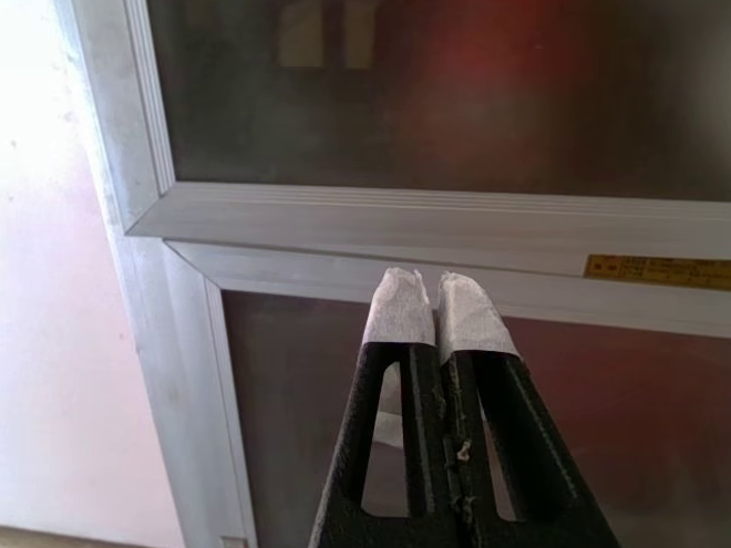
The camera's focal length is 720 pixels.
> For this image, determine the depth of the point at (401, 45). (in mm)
372 mm
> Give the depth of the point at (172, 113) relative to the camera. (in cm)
41 cm
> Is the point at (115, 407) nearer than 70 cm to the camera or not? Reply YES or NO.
NO
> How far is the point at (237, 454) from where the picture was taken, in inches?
22 in
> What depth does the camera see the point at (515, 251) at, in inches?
16 in
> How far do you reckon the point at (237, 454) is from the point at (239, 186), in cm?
23 cm
